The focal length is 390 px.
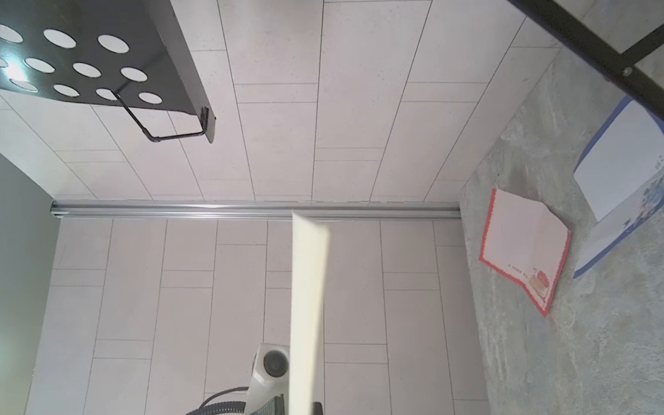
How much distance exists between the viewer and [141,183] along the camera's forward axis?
2.717 ft

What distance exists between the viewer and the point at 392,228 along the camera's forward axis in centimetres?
91.8

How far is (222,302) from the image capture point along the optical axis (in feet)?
2.737

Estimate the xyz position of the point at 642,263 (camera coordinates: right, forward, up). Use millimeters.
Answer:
(315, 439, -57)

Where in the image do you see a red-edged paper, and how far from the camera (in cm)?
(523, 248), 64.3 cm

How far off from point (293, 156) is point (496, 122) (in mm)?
358

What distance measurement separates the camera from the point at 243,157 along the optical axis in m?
0.760

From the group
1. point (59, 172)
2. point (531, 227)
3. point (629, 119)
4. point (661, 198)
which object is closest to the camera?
point (661, 198)

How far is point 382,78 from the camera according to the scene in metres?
0.616

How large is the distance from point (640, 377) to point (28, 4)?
62.0 centimetres

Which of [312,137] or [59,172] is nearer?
[312,137]

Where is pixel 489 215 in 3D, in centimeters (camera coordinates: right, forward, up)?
(27.5, 73.8, -1.9)

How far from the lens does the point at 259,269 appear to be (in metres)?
0.869

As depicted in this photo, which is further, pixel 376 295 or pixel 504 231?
pixel 376 295

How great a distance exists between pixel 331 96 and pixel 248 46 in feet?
0.495

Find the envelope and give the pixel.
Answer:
(307,302)

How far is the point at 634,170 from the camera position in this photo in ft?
1.500

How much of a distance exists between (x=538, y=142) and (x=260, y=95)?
423 mm

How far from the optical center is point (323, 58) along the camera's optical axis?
57.6 centimetres
